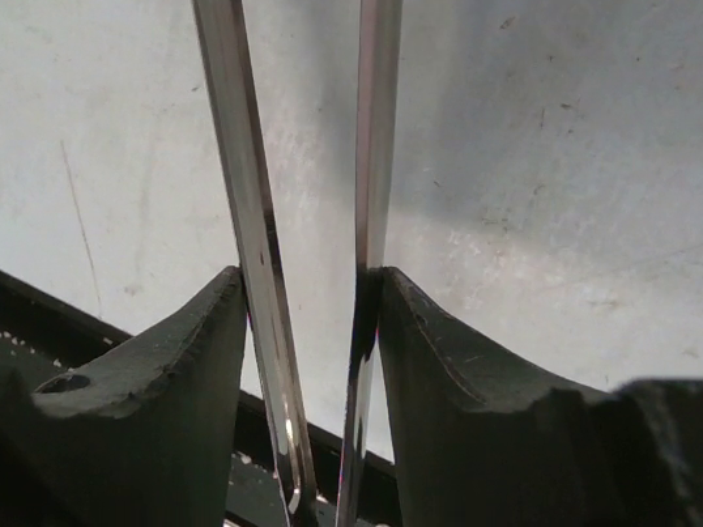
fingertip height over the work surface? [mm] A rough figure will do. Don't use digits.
thirty-two millimetres
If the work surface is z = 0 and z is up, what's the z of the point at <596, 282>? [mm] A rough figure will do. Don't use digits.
zero millimetres
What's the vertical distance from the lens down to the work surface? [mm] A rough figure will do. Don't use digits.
one hundred fifty-two millimetres
